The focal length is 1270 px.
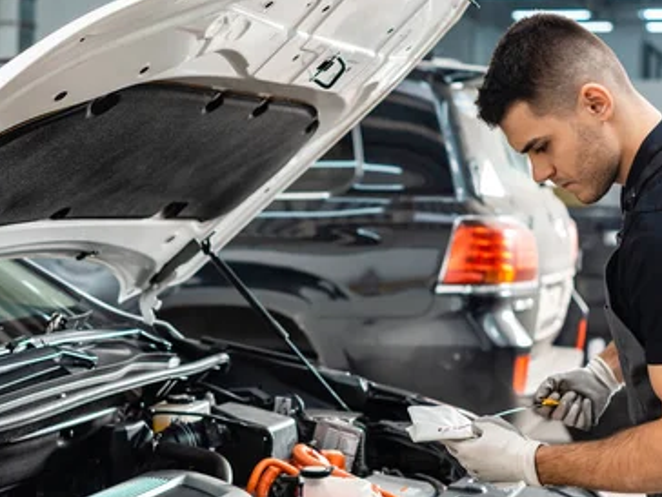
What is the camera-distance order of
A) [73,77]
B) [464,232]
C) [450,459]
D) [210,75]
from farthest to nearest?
1. [464,232]
2. [450,459]
3. [210,75]
4. [73,77]

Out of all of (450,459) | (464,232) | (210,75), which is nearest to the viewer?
(210,75)

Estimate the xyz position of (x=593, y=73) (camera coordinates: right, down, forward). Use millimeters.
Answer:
(418, -278, 2027)

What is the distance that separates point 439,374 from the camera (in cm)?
482

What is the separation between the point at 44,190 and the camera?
2.42 m

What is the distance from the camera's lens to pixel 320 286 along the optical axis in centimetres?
505

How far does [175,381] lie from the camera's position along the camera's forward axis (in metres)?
2.99

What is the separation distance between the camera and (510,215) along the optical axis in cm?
496

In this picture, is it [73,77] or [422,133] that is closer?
[73,77]

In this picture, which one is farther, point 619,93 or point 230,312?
point 230,312

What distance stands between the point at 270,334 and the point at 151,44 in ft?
10.1

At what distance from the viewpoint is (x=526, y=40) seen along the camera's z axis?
206 centimetres

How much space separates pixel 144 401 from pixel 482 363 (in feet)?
6.69

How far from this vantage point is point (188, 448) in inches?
110

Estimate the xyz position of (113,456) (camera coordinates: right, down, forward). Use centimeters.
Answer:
(-47, 45, 277)

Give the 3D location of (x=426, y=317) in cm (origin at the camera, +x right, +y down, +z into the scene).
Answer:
(37, 27, 488)

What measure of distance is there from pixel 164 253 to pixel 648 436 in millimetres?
1487

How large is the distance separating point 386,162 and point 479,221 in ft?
1.61

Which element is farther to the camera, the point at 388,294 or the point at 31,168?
the point at 388,294

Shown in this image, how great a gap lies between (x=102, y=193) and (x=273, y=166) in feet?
1.50

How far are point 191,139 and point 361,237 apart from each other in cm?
250

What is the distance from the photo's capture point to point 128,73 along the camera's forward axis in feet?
7.07

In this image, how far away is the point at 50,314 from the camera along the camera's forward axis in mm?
3123
